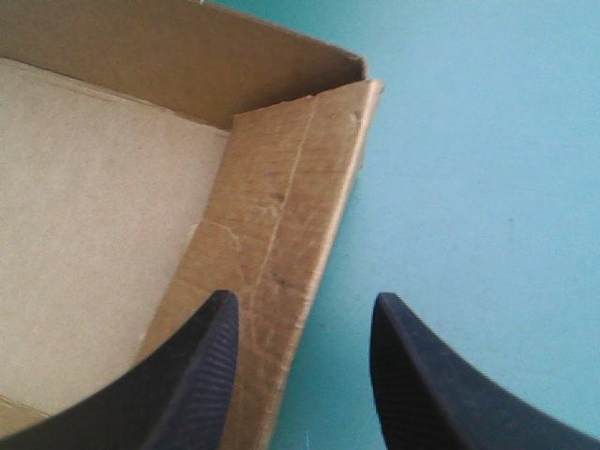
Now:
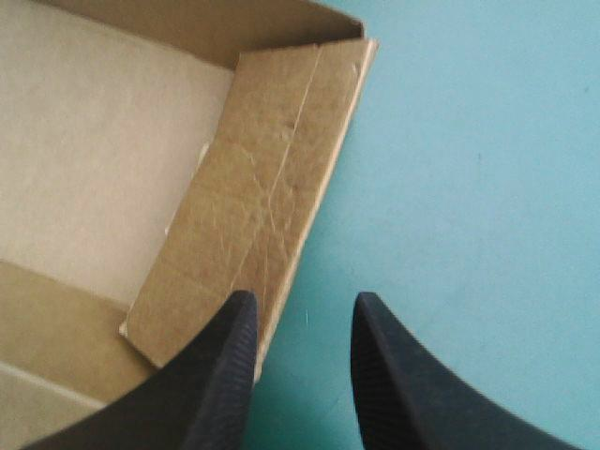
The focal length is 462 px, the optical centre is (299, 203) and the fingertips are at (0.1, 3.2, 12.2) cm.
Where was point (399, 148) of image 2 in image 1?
[414, 213]
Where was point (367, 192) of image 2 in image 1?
[377, 269]
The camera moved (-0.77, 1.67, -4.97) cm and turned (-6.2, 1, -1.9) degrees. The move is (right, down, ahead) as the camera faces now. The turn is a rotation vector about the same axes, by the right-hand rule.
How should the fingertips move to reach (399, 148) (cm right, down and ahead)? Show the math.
Same point in image 1: (414, 213)
Lens distortion: small
Without the rotation = (414, 213) rotated by (6.2, -1, 1.9) degrees = (406, 167)
Shift in y = 167 - 148 = 19 px
Pixels from centre = 167 - 203 = -36 px
Depth = (focal length × move down - pixels from centre × move ahead) / shift = (462 × 1.67 - (-36) × (-4.97)) / 19 = (771.54 - 178.92) / 19 = 592.62 / 19 = 31.2 cm
Right of the camera = (x - centre x) × depth / focal length = (399 - 299) × 31.2 / 462 = 6.8 cm
Down from the camera = (y - centre y) × depth / focal length = (148 - 203) × 31.2 / 462 = -3.7 cm
Offset = (right, down, depth) - fingertips = (6.8, -3.7, 31.2) - (0.1, 3.2, 12.2) = (6.7, -6.9, 19.0) cm
Between the fingers? no
